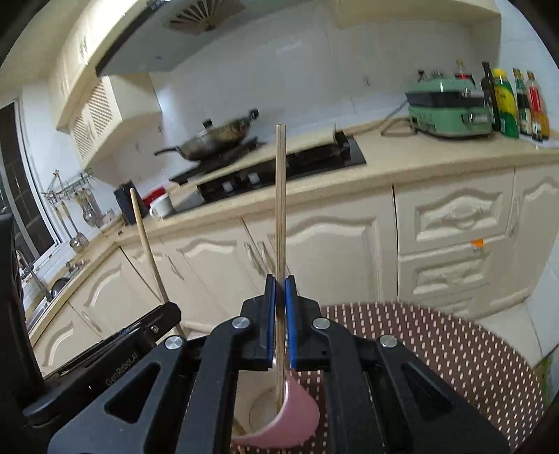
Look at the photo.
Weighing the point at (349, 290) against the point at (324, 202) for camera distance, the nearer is the point at (324, 202).
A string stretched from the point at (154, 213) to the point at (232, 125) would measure 47.1 centimeters.
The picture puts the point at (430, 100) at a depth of 43.1 centimeters.
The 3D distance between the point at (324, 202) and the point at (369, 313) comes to 30.4 centimeters.
